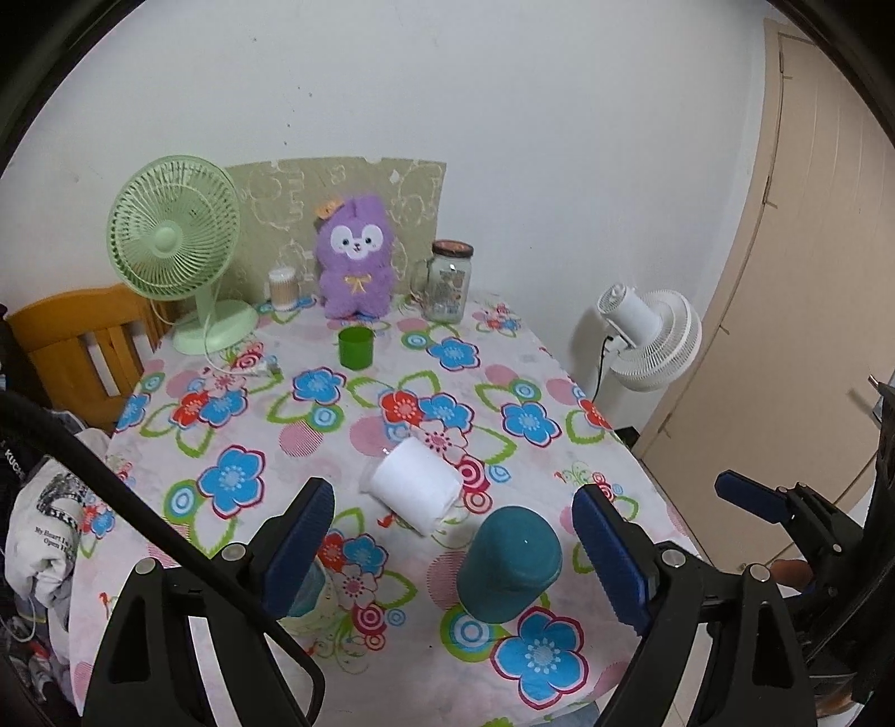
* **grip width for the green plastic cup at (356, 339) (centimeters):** 4.9
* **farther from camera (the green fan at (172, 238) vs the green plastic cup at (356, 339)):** green plastic cup
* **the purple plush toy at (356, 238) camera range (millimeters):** 539
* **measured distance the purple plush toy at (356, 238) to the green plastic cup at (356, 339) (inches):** 7.6
